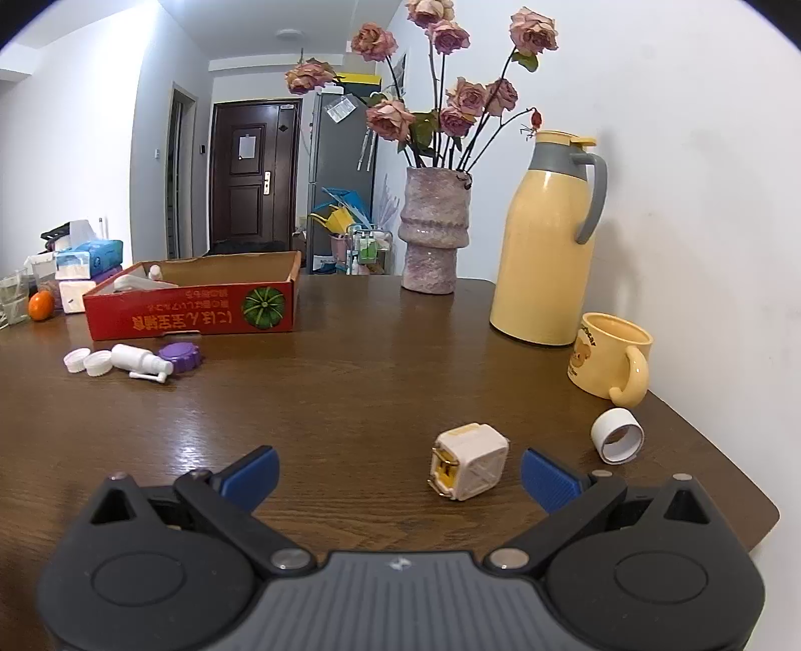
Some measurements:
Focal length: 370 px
### Suppose the robot spins its wrist half a turn around the camera's viewing axis. Would the purple lid @ (179, 356) then appear left or right of the cream plug adapter @ (469, 461)?
right

### Would it be a mistake to describe the cream plug adapter @ (469, 461) as being to the right of the white spray bottle @ (140, 362) in this photo?
no

### Which direction, right or left, would you tug the red cardboard box @ (190, 313) to get it farther from the middle of the image?
left

### If the yellow mug @ (608, 360) and the white spray bottle @ (140, 362) traded places in a tray, with the yellow mug @ (608, 360) moving to where the white spray bottle @ (140, 362) is, which way in the image would the yellow mug @ (608, 360) move, right or left?
left

### If a flashlight at the yellow mug @ (608, 360) were aimed straight at the purple lid @ (179, 356), which way across the photo would its beam point, right or left?
left

